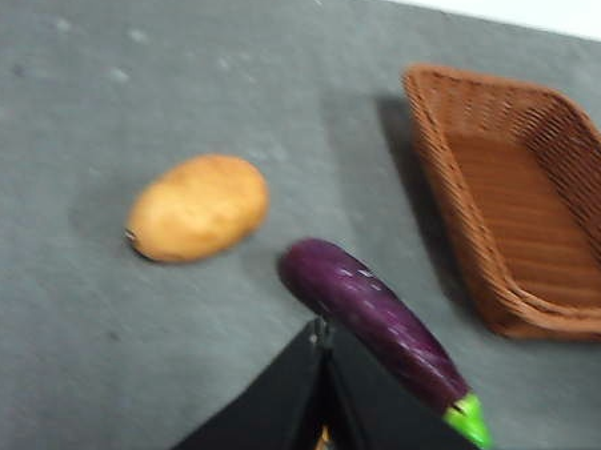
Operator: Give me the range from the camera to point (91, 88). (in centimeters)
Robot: Close to 48.8 centimeters.
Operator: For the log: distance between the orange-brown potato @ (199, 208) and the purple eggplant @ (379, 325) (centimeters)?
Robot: About 12.8 centimeters.
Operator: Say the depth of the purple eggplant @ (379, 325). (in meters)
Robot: 0.362 meters.
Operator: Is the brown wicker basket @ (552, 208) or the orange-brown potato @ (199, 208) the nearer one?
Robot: That's the orange-brown potato.
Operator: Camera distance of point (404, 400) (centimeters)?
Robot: Its depth is about 9.4 centimeters.
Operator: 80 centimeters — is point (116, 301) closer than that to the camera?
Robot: yes
